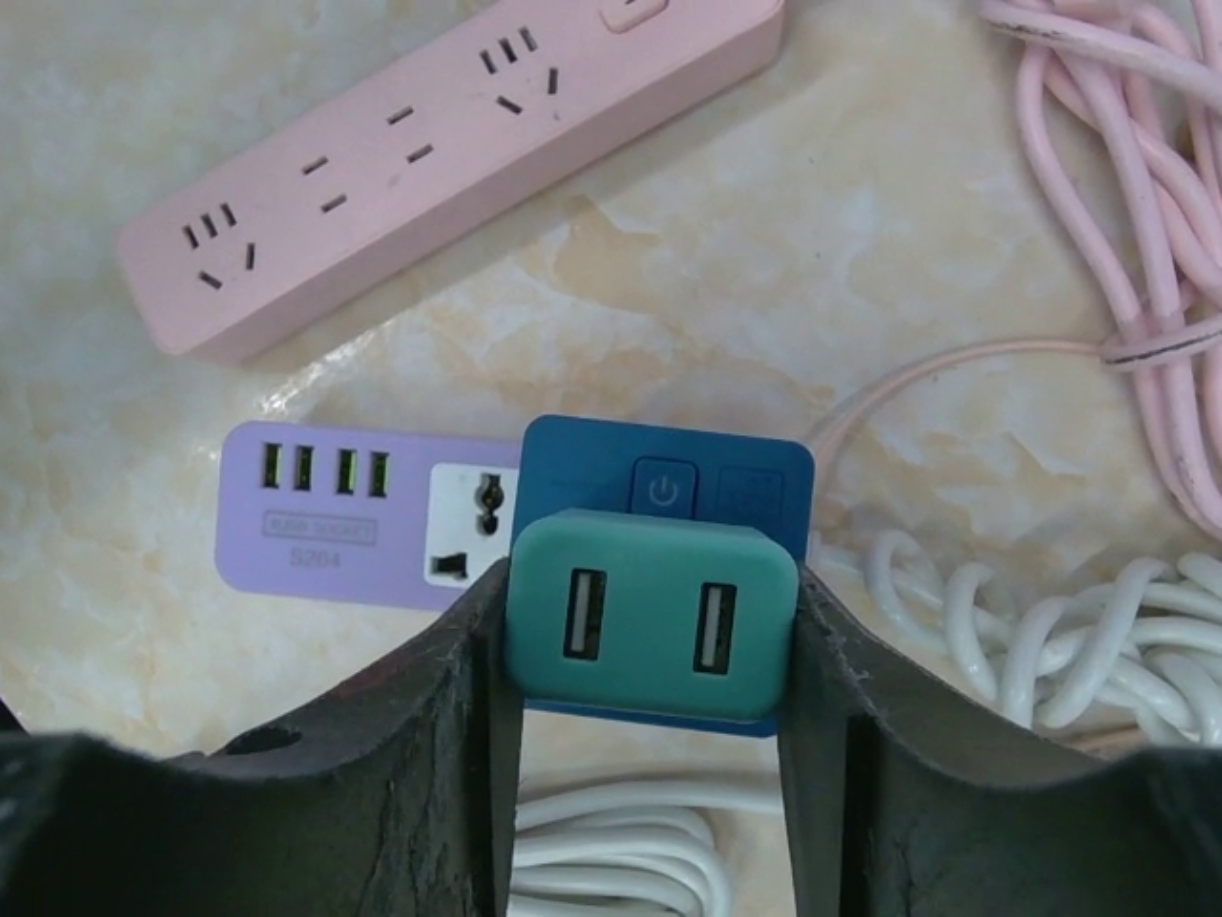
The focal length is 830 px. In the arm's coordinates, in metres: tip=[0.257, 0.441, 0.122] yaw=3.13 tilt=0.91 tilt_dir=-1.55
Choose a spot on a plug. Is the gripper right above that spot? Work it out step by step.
Plug: at (652, 574)
Spot straight below the gripper: (656, 578)
Error right in the image ~ 0.002 m
Error up in the image ~ 0.004 m
Image right, in the arm's axes = (cos(yaw), sin(yaw)) = (cos(3.13), sin(3.13)) = (-1.000, 0.012)
Image up, in the arm's axes = (-sin(yaw), cos(yaw)) = (-0.012, -1.000)
Move = error right * image right + error up * image up = 0.002 * (-1.000, 0.012) + 0.004 * (-0.012, -1.000) = (-0.002, -0.004) m
Goal = tip + move = (0.257, 0.441) + (-0.002, -0.004) = (0.255, 0.437) m
Length of the move = sqrt((-0.002)**2 + (-0.004)**2) = 0.004 m
Lined up (within 0.02 m)? 0.004 < 0.02, so yes
